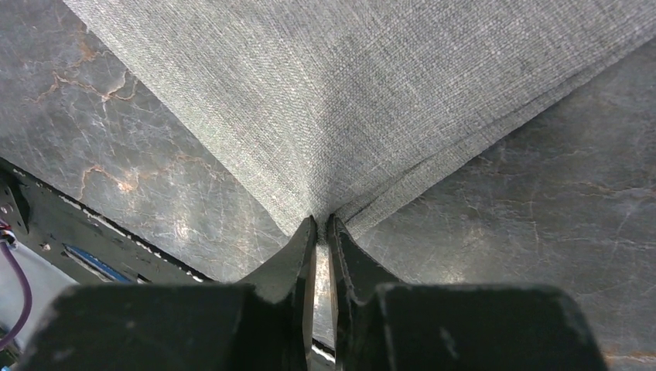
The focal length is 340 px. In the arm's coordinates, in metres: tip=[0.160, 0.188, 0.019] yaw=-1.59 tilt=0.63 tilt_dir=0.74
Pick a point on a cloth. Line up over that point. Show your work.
Cloth: pixel (343, 97)
Spot straight below the gripper: (327, 219)
Error right in the picture: about 0.006 m
Error up in the picture: about 0.056 m
Picture right, in the arm's axes = (cos(yaw), sin(yaw)) = (cos(-1.59), sin(-1.59)) = (-0.019, -1.000)
Picture up, in the arm's axes = (-sin(yaw), cos(yaw)) = (1.000, -0.019)
Move = error right * picture right + error up * picture up = 0.006 * (-0.019, -1.000) + 0.056 * (1.000, -0.019) = (0.056, -0.007) m
Target = tip + move = (0.160, 0.188) + (0.056, -0.007) = (0.216, 0.181) m
Distance to move = sqrt(0.056^2 + (-0.007)^2) = 0.056 m
Lined up already (within 0.02 m)? 0.056 >= 0.02, so no
